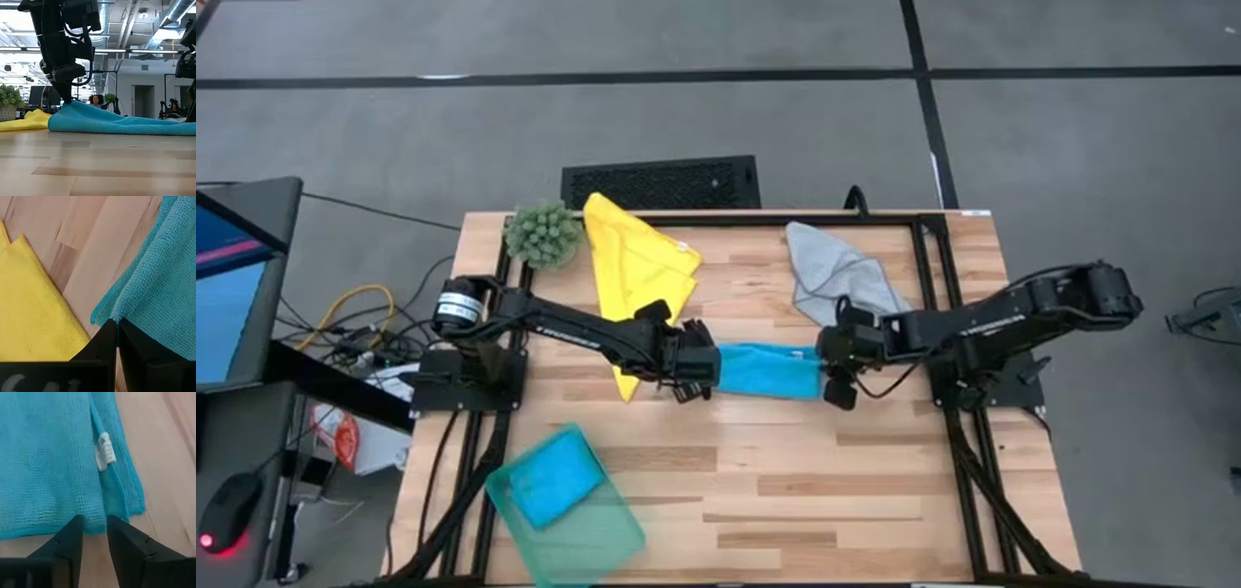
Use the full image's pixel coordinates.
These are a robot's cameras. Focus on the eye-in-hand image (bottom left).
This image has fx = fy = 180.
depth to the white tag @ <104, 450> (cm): 12.3
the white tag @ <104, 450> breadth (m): 0.012
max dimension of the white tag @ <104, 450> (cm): 2.2
